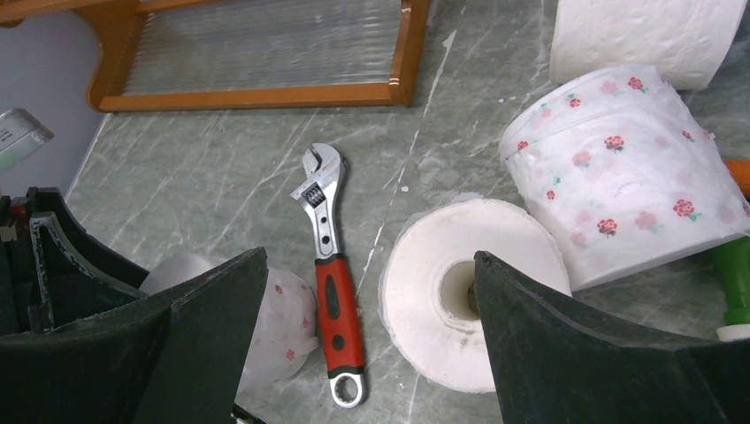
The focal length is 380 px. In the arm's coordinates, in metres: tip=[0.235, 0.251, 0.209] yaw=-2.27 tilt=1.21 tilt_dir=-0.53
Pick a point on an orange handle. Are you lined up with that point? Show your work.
Orange handle: at (337, 318)
Where the gripper would land if lowered straight down: (436, 285)
Gap right in the picture ≈ -0.115 m
Gap up in the picture ≈ -0.016 m
Picture right, in the arm's axes = (cos(yaw), sin(yaw)) = (cos(-2.27), sin(-2.27)) = (-0.644, -0.765)
Picture up, in the arm's axes = (-sin(yaw), cos(yaw)) = (0.765, -0.644)
Move = gap right · picture right + gap up · picture up = -0.115 · (-0.644, -0.765) + (-0.016) · (0.765, -0.644) = (0.062, 0.098) m
Goal = tip + move = (0.235, 0.251) + (0.062, 0.098) = (0.297, 0.349) m
Distance to move = √(0.062² + 0.098²) = 0.116 m
Lined up (within 0.02 m)? 0.116 ≥ 0.02, so no
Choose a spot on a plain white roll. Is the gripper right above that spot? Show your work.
Plain white roll: at (428, 315)
Where the gripper would land if lowered straight down: (436, 285)
Gap right in the picture ≈ -0.006 m
Gap up in the picture ≈ -0.018 m
Picture right, in the arm's axes = (cos(yaw), sin(yaw)) = (cos(-2.27), sin(-2.27)) = (-0.644, -0.765)
Picture up, in the arm's axes = (-sin(yaw), cos(yaw)) = (0.765, -0.644)
Move = gap right · picture right + gap up · picture up = -0.006 · (-0.644, -0.765) + (-0.018) · (0.765, -0.644) = (-0.010, 0.016) m
Goal = tip + move = (0.235, 0.251) + (-0.010, 0.016) = (0.225, 0.267) m
Distance to move = √((-0.010)² + 0.016²) = 0.019 m
Lined up (within 0.02 m)? 0.019 < 0.02, so yes
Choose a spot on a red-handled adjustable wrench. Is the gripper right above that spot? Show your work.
Red-handled adjustable wrench: at (324, 163)
Where the gripper would land if lowered straight down: (436, 285)
Gap right in the picture ≈ -0.134 m
Gap up in the picture ≈ 0.137 m
Picture right, in the arm's axes = (cos(yaw), sin(yaw)) = (cos(-2.27), sin(-2.27)) = (-0.644, -0.765)
Picture up, in the arm's axes = (-sin(yaw), cos(yaw)) = (0.765, -0.644)
Move = gap right · picture right + gap up · picture up = -0.134 · (-0.644, -0.765) + 0.137 · (0.765, -0.644) = (0.191, 0.014) m
Goal = tip + move = (0.235, 0.251) + (0.191, 0.014) = (0.426, 0.265) m
Distance to move = √(0.191² + 0.014²) = 0.192 m
Lined up (within 0.02 m)? 0.192 ≥ 0.02, so no
